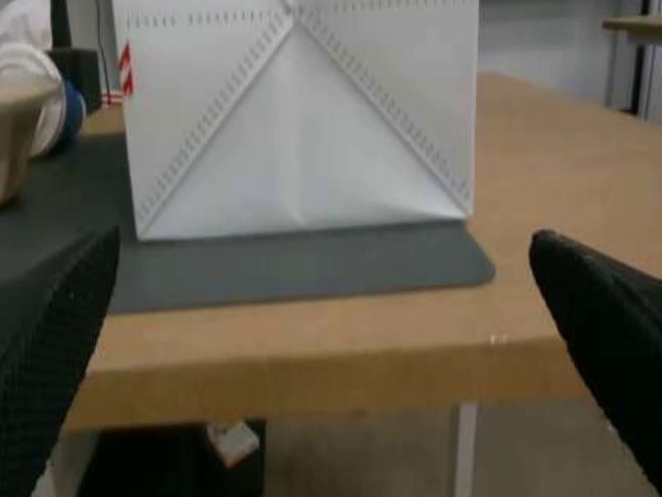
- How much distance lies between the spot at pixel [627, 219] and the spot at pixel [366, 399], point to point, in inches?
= 6.6
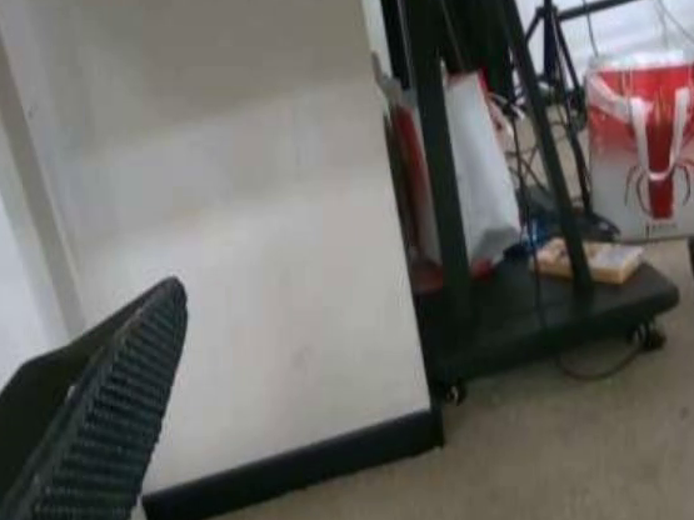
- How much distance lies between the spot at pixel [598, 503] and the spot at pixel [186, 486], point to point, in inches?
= 22.3
